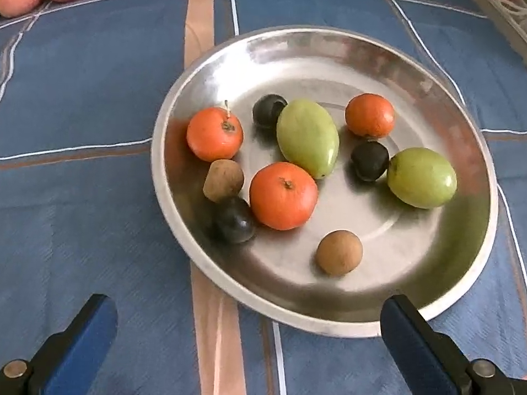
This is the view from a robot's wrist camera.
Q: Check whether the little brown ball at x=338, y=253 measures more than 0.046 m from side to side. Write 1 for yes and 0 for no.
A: 0
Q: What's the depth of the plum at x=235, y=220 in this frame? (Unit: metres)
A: Roughly 0.186 m
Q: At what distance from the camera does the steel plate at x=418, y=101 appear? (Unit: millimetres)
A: Roughly 245 mm
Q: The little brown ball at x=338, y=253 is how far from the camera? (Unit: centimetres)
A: Roughly 18.5 cm
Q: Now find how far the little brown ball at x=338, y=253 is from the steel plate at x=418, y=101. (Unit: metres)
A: Roughly 0.157 m
